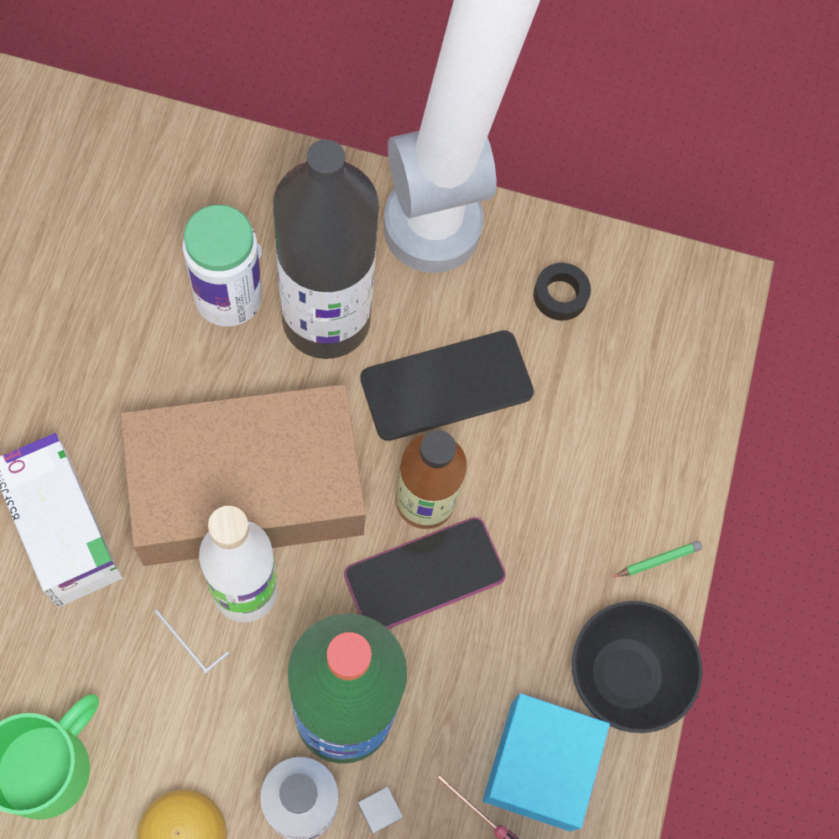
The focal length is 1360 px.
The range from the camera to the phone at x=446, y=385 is 1.3 m.
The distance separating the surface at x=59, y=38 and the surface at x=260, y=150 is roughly 1.3 m.
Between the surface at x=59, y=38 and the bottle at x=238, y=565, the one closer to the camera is the bottle at x=238, y=565.
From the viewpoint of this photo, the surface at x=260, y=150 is 1.4 m away.
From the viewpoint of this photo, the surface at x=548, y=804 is 1.1 m away.
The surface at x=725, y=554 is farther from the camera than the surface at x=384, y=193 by 0.9 m.
